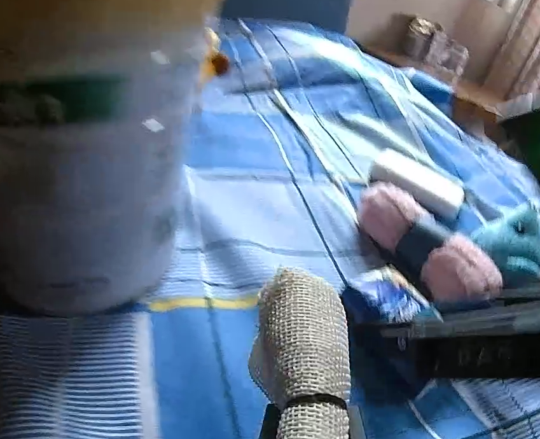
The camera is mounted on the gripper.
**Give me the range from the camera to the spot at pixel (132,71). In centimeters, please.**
13.5

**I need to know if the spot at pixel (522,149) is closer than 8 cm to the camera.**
No.

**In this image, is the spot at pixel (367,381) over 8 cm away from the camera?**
Yes.

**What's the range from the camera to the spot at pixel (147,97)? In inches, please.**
5.8

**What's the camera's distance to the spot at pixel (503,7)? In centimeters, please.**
131.0

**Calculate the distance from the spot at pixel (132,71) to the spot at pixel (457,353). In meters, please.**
0.157

